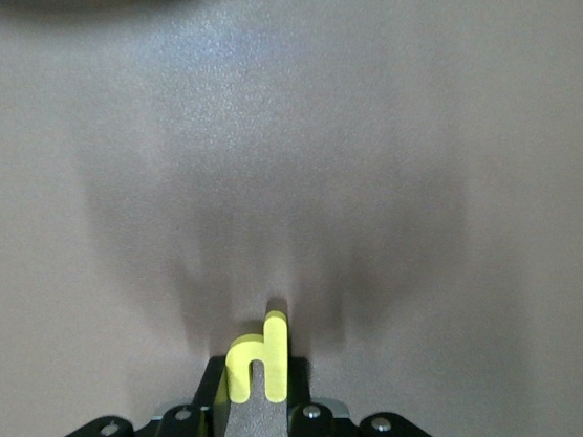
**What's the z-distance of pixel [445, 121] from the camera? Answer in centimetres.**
About 14.4cm

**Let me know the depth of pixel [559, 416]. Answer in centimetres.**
About 15.9cm

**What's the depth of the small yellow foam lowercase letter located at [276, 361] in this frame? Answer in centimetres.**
About 14.4cm

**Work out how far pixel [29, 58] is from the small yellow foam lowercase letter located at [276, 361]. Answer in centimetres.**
About 13.7cm

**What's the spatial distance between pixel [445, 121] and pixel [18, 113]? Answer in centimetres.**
About 15.1cm

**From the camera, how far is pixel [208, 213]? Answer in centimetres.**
About 14.7cm

